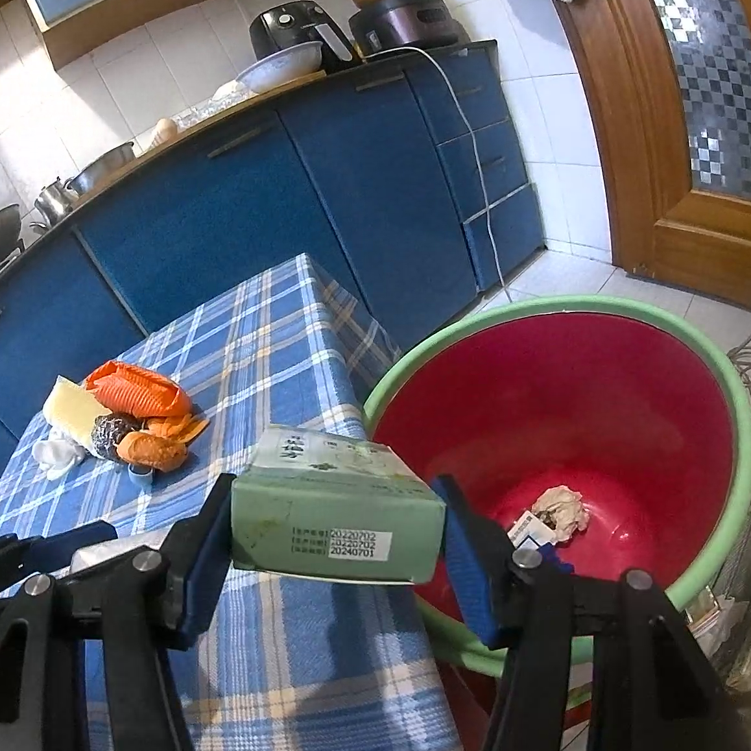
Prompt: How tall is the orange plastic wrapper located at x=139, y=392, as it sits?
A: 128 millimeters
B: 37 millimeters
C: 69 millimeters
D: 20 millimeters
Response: C: 69 millimeters

